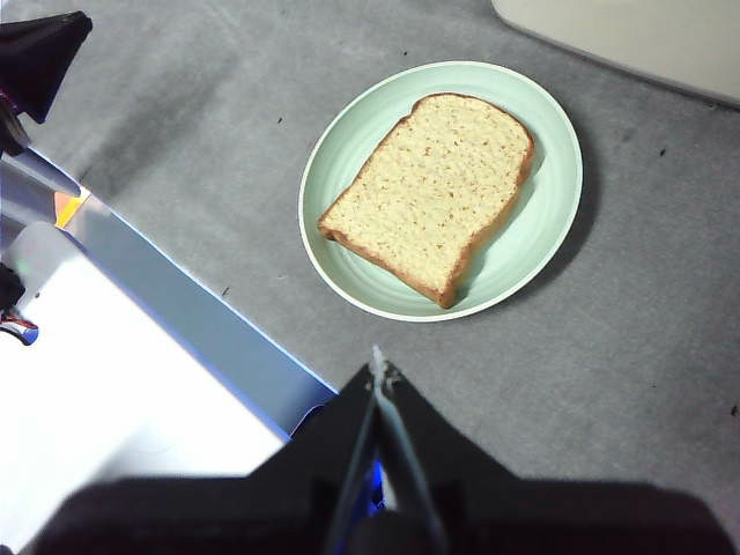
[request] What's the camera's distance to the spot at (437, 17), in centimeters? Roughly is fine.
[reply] Around 44 cm
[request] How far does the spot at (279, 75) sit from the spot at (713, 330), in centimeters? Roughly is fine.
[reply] Around 39 cm
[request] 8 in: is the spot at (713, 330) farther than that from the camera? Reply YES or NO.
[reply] YES
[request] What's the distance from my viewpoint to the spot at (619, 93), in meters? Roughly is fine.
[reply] Around 0.36 m
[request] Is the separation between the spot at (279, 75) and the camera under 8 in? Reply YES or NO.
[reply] NO
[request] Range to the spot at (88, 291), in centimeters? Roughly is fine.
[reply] Around 45 cm
